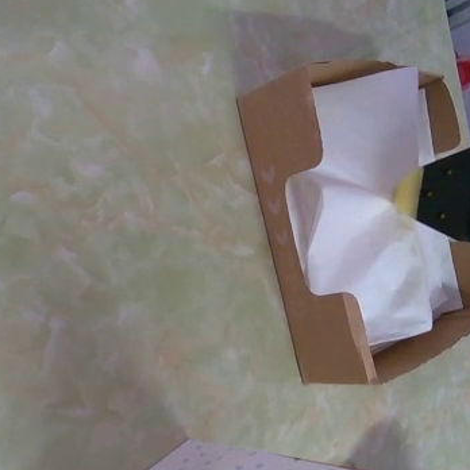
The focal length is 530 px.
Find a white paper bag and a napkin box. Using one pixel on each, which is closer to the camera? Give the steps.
White paper bag: at (365, 250), depth ≈ 38.6 cm
Napkin box: at (278, 112), depth ≈ 33.8 cm
Comparison: 33.8 < 38.6
Answer: napkin box
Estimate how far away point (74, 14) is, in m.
0.286
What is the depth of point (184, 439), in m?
0.306
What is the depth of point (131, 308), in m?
0.291
